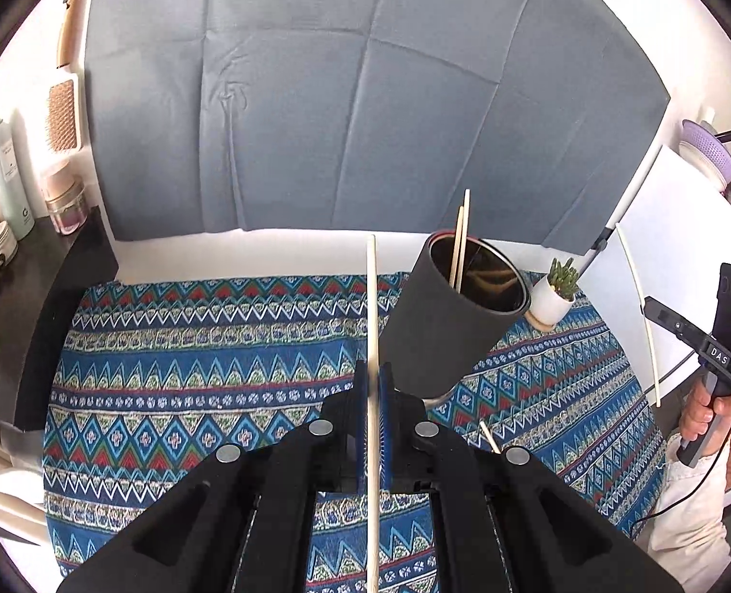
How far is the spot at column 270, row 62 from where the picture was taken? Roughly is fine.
26 centimetres
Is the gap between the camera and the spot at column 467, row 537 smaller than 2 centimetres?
No
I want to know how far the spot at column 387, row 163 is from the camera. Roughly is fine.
41 centimetres
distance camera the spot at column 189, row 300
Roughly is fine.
33 centimetres
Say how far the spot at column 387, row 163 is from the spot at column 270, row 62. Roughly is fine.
23 centimetres
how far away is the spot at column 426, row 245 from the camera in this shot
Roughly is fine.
24 centimetres
